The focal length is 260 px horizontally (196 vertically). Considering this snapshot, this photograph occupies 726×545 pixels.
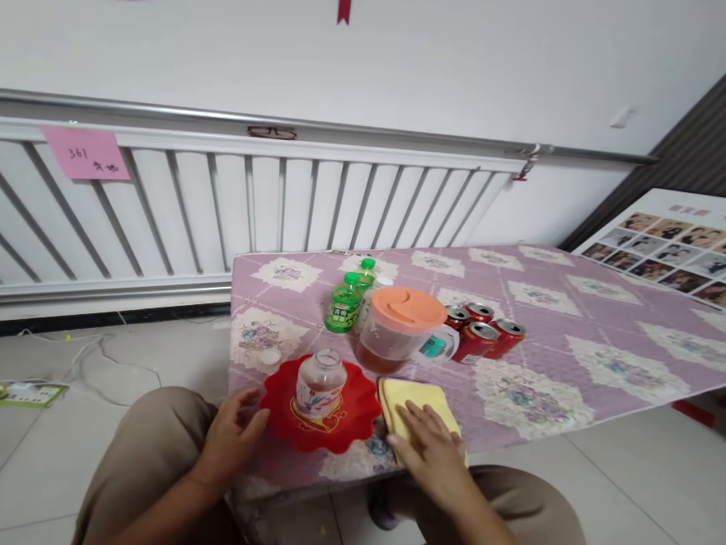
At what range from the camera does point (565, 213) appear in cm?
170.7

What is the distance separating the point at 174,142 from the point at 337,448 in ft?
2.941

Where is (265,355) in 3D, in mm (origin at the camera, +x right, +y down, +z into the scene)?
(-199, 225, 502)

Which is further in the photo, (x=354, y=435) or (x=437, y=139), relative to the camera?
(x=437, y=139)

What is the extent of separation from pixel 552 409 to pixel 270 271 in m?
0.770

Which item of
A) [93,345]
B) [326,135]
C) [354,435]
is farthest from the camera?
[93,345]

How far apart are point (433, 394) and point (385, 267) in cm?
58.7

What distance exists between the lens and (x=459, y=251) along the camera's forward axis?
49.13 inches

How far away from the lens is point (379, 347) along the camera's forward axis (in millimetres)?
472

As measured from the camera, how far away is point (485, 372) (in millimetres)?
598

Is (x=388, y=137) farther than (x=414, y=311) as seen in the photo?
Yes

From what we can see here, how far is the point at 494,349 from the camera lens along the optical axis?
1.979 feet

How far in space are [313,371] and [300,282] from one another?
1.534 feet

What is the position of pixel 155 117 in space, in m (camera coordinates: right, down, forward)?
(-0.482, -0.481, 0.528)

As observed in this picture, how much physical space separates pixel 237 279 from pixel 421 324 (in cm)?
56.9

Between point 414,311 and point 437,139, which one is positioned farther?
point 437,139

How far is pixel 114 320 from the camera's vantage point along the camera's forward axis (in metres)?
0.952

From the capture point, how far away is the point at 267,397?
1.331 ft

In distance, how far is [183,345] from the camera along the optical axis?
3.191 feet

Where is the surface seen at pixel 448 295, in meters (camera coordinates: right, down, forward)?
(0.255, 0.095, 0.863)

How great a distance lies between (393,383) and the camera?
47.3 cm

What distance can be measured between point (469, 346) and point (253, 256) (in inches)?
28.51

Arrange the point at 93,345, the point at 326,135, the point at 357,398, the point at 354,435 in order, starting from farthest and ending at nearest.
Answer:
1. the point at 93,345
2. the point at 326,135
3. the point at 357,398
4. the point at 354,435
